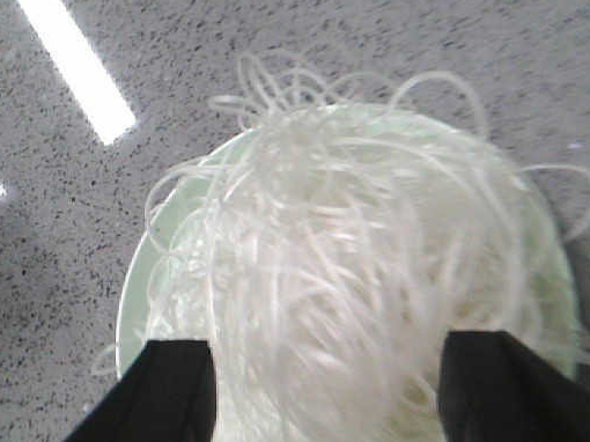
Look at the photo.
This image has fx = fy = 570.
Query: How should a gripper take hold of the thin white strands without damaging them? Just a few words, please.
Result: Gently, with a light squeeze
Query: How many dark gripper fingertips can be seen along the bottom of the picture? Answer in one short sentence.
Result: Two dark gripper fingertips can be seen.
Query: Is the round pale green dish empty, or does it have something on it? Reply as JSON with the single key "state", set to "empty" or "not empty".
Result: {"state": "not empty"}
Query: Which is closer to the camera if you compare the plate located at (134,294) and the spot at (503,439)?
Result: The spot at (503,439).
